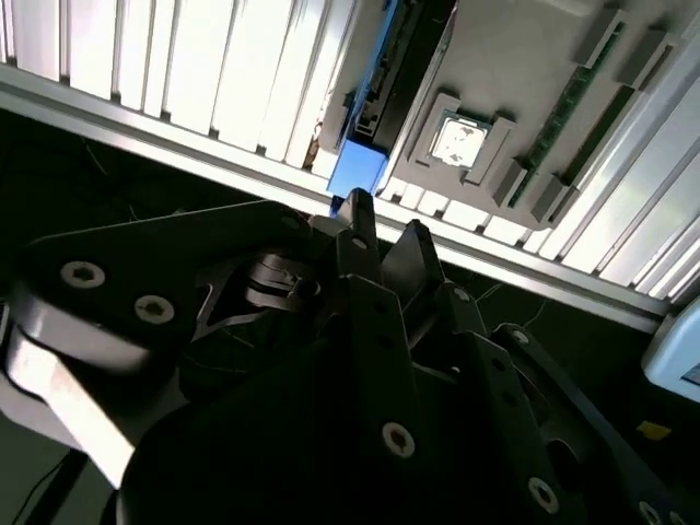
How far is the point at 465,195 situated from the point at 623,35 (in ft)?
0.491

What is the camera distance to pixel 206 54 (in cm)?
31.9

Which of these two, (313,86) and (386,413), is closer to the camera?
(386,413)

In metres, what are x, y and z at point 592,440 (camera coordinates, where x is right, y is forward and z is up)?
(0.054, 0.095, -0.040)

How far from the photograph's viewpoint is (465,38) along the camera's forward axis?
0.299 meters

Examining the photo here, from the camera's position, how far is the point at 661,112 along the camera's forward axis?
1.059 feet

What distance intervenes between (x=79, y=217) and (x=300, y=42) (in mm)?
1293

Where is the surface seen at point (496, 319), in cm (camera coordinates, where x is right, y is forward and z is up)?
(51.7, 151.4, -20.9)

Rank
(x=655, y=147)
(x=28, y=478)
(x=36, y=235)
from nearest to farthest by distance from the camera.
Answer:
(x=655, y=147) < (x=28, y=478) < (x=36, y=235)

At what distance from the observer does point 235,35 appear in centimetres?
31.1

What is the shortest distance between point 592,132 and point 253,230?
312 mm

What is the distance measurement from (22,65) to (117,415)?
15.12 inches

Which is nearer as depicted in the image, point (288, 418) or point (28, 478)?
point (288, 418)

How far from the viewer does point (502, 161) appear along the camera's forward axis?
0.338 meters

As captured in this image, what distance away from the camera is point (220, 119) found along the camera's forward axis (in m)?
0.344

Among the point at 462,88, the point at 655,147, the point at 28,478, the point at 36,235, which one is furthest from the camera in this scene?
the point at 36,235

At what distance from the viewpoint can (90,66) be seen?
327 millimetres

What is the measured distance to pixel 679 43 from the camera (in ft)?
0.913

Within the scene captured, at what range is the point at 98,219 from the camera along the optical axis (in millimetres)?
1328

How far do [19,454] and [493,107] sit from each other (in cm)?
150.7

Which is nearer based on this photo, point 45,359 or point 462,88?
point 45,359

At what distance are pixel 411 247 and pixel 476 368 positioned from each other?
60 mm

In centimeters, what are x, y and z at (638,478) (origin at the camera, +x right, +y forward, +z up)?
(5.9, 8.7, -4.4)
